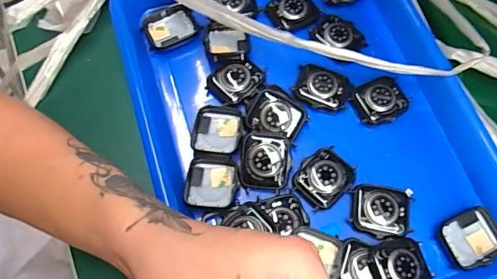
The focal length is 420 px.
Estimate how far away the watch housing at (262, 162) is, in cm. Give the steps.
Opposite edges: (265, 136), (265, 189)
True size ≈ 4.1 cm
Size in pixels = 189 - 136 = 53 px
Distance = focal length · true size / size in pixels = 420 · 4.1 / 53 = 32.5 cm
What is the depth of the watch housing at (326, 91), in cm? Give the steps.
Opposite edges: (297, 76), (352, 95)
True size ≈ 4.8 cm
Size in pixels = √((352 - 297)² + (95 - 76)²) = 58 px
Distance = focal length · true size / size in pixels = 420 · 4.8 / 58 = 34.8 cm
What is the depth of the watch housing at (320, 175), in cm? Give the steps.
Opposite edges: (342, 158), (303, 198)
True size ≈ 4.3 cm
Size in pixels = √((342 - 303)² + (198 - 158)²) = 56 px
Distance = focal length · true size / size in pixels = 420 · 4.3 / 56 = 32.2 cm
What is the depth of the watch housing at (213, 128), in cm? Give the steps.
Opposite edges: (192, 133), (242, 133)
True size ≈ 4.0 cm
Size in pixels = 242 - 192 = 50 px
Distance = focal length · true size / size in pixels = 420 · 4.0 / 50 = 33.6 cm
